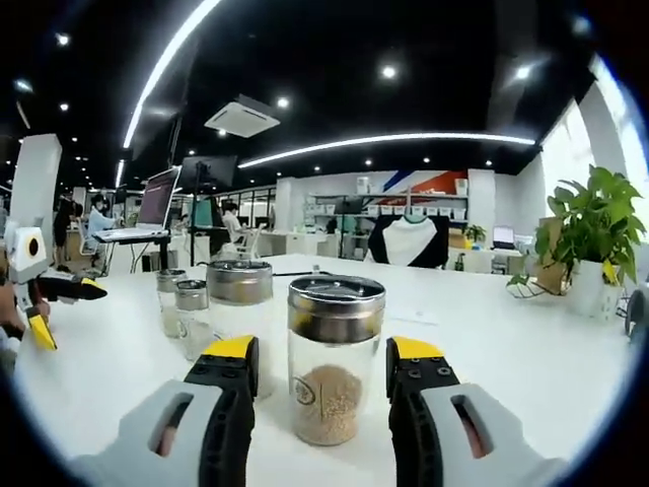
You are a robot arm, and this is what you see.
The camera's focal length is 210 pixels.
**Which would the camera see as farther away: pixel (x=301, y=246) or pixel (x=361, y=307)?**
pixel (x=301, y=246)

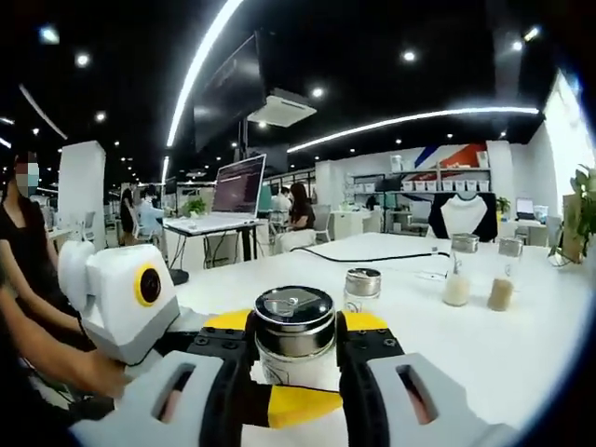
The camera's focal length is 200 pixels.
**Which would the camera see as farther away: pixel (x=243, y=156) or pixel (x=250, y=286)?**
pixel (x=243, y=156)

